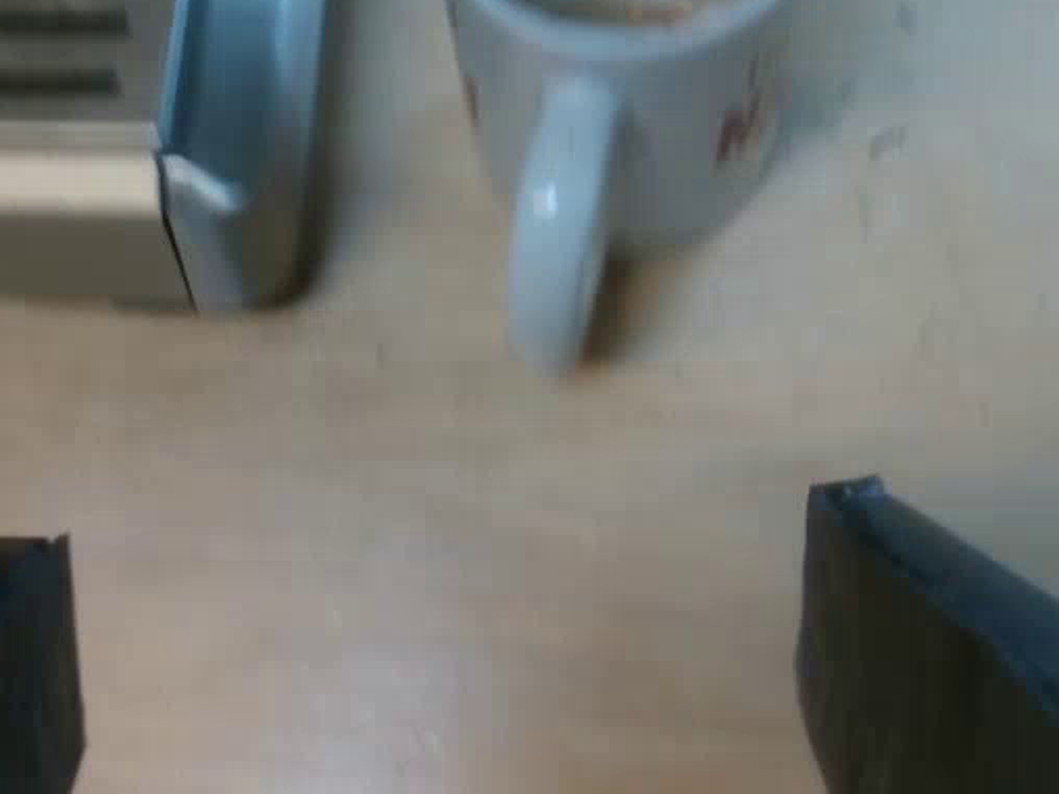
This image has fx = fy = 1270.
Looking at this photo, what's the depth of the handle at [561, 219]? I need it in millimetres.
Roughly 253 mm.
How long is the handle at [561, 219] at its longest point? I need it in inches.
Roughly 2.6 in.
